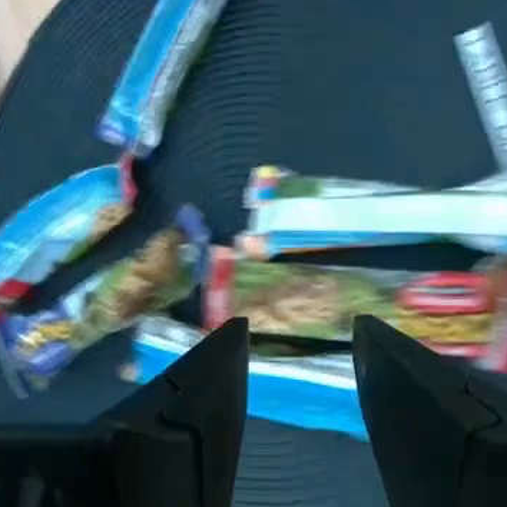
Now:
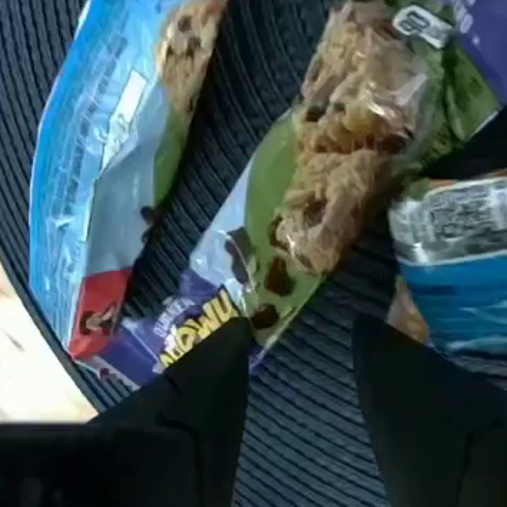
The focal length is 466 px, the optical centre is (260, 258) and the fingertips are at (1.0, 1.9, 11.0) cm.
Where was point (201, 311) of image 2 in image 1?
[55, 322]
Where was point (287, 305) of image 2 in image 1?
[92, 332]
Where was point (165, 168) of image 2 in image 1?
[76, 251]
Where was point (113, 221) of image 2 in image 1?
[39, 261]
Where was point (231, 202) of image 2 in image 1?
[94, 283]
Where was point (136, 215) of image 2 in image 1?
[51, 264]
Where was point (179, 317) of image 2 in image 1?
[43, 320]
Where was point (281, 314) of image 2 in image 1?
[87, 340]
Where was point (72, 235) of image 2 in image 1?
[15, 256]
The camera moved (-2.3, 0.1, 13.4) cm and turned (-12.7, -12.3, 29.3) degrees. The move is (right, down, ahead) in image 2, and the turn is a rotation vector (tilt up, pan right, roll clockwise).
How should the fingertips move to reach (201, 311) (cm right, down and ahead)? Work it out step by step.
Match in image 1: (55, 322)
Lens distortion: small, but the point shifts too little to triangulate reliably
Estimated depth ≈ 11.5 cm
Right of the camera = (x - centre x) * depth / focal length = (201 - 260) * 11.5 / 466 = -1.5 cm
Down from the camera = (y - centre y) * depth / focal length = (311 - 258) * 11.5 / 466 = 1.3 cm
Offset = (right, down, depth) - fingertips = (-1.5, 1.3, 11.5) - (1.0, 1.9, 11.0) = (-2.5, -0.6, 0.5) cm
Is that point where the fingertips would close? maybe
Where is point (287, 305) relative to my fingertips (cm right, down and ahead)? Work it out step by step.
Match in image 1: (92, 332)
Lens distortion: small
With the camera's turn undone = (92, 332) rotated by (12.7, 12.3, -29.3) degrees = (225, 275)
Parallax in x = 225 - 287 = -62 px
Pixels from centre = 225 - 260 = -35 px
Depth = (focal length * move right - pixels from centre * move ahead) / parallax = (466 * (-2.3) - (-35) * 13.4) / (-62) = (-1071.8 - (-469)) / (-62) = -602.8 / (-62) = 9.7 cm
Right of the camera = (x - centre x) * depth / focal length = (287 - 260) * 9.7 / 466 = 0.6 cm
Down from the camera = (y - centre y) * depth / focal length = (305 - 258) * 9.7 / 466 = 1.0 cm
Offset = (right, down, depth) - fingertips = (0.6, 1.0, 9.7) - (1.0, 1.9, 11.0) = (-0.4, -0.9, -1.3) cm
Is that point where the fingertips would close? maybe
